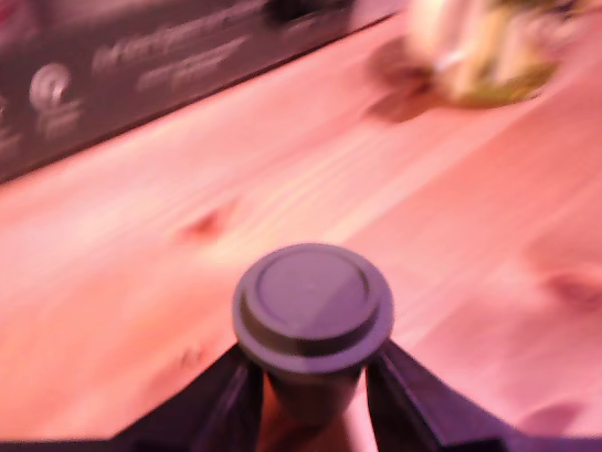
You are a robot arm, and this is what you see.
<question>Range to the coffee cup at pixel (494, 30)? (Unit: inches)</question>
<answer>8.7 in</answer>
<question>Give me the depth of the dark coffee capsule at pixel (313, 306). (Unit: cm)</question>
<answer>10.0 cm</answer>
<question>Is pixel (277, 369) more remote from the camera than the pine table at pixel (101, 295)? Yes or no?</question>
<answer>No</answer>
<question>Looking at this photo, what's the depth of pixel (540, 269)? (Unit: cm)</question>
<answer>17.7 cm</answer>
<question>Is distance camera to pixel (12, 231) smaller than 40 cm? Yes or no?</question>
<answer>Yes</answer>
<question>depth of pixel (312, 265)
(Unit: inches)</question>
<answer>4.3 in</answer>
